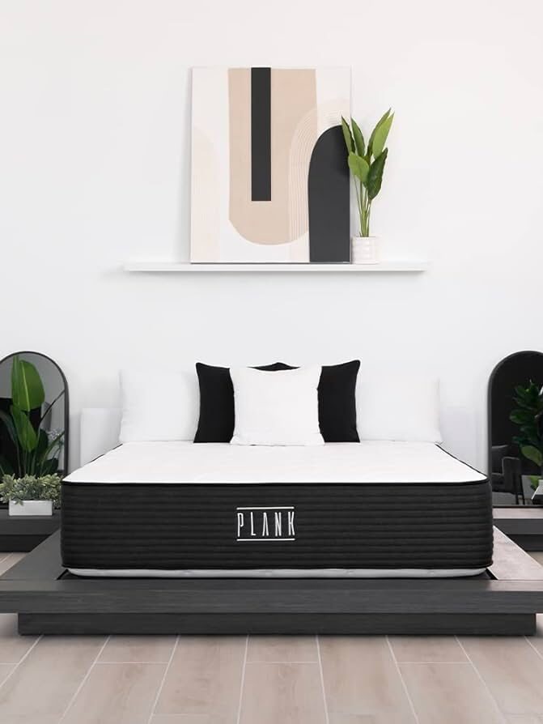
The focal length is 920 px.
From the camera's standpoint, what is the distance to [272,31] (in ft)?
15.2

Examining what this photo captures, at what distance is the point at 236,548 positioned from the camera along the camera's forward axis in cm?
300

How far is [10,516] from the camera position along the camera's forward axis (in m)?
4.30

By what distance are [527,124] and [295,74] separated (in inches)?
47.2

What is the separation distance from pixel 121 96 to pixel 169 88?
0.24m

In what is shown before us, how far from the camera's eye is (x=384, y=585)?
2.95m

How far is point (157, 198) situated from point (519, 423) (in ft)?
7.08

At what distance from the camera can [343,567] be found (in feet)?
9.89

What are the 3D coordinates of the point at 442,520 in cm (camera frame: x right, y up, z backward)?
(56, -52, -301)

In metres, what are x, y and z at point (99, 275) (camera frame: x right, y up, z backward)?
(-0.88, 0.44, -4.70)

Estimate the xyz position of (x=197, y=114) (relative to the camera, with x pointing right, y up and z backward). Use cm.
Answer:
(-37, 124, -464)

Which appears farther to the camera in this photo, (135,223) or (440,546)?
(135,223)

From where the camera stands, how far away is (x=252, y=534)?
300 cm

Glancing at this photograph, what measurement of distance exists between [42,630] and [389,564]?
114 cm

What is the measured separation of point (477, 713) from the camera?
2357 mm

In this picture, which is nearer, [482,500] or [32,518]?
[482,500]

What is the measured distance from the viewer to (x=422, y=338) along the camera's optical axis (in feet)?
15.4

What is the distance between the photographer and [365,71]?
15.3 feet

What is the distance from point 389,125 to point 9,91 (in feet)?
6.33

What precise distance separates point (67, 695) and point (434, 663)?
3.46ft

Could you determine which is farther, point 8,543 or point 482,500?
point 8,543
